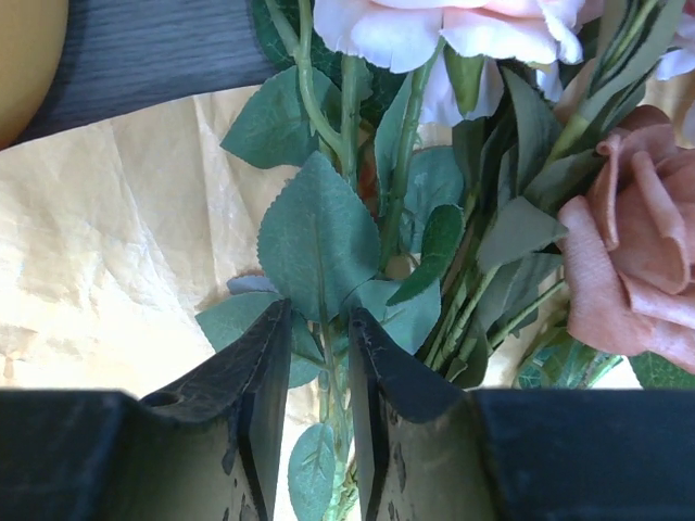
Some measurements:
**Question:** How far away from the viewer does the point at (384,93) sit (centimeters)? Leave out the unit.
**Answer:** 13.6

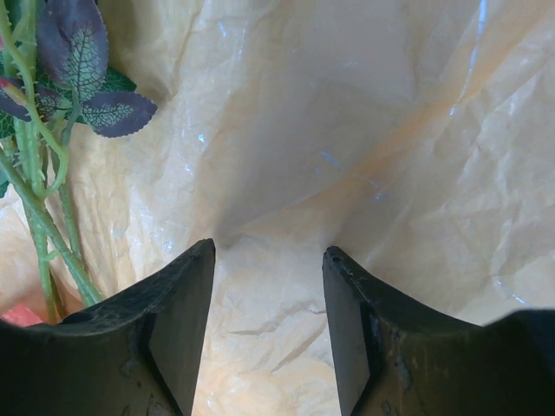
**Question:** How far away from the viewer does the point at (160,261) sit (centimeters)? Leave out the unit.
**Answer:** 18.8

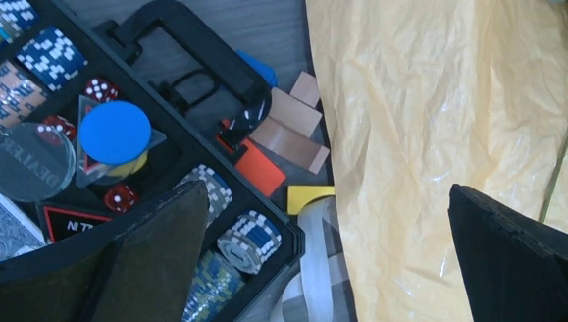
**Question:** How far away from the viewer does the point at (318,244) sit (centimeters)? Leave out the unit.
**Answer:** 36.6

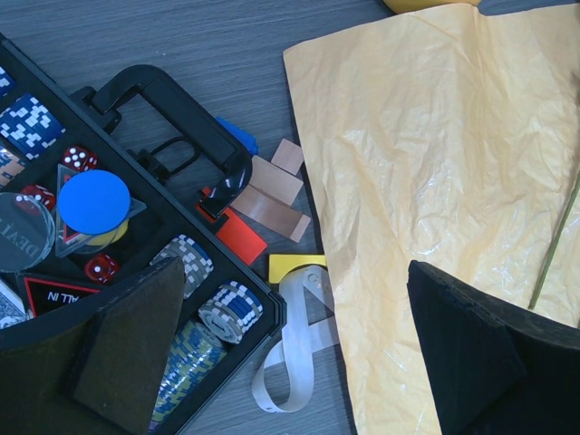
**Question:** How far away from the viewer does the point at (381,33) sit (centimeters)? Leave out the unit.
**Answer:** 34.3

